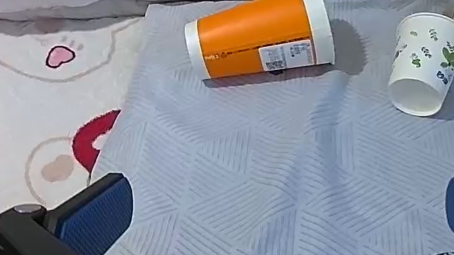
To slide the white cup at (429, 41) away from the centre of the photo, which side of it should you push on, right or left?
Left.
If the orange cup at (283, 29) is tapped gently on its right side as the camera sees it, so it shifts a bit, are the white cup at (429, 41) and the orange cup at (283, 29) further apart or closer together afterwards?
Further apart.
